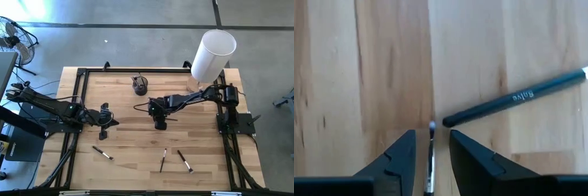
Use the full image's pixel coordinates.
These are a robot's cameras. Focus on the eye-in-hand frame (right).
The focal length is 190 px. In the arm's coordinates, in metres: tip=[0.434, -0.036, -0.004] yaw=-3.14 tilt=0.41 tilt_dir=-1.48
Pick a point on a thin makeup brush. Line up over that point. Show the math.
Thin makeup brush: pixel (430, 162)
Going straight down, the gripper lands at: (436, 136)
Error right in the picture ≈ -0.004 m
Error up in the picture ≈ -0.014 m
Picture right, in the arm's axes = (cos(yaw), sin(yaw)) = (cos(-3.14), sin(-3.14)) = (-1.000, -0.002)
Picture up, in the arm's axes = (-sin(yaw), cos(yaw)) = (0.002, -1.000)
Move = error right × picture right + error up × picture up = -0.004 × (-1.000, -0.002) + (-0.014) × (0.002, -1.000) = (0.004, 0.014) m
Goal = tip + move = (0.434, -0.036) + (0.004, 0.014) = (0.438, -0.022) m
Length of the move = √(0.004² + 0.014²) = 0.015 m
Lined up before moving (within 0.02 m)? 0.015 < 0.02, so yes
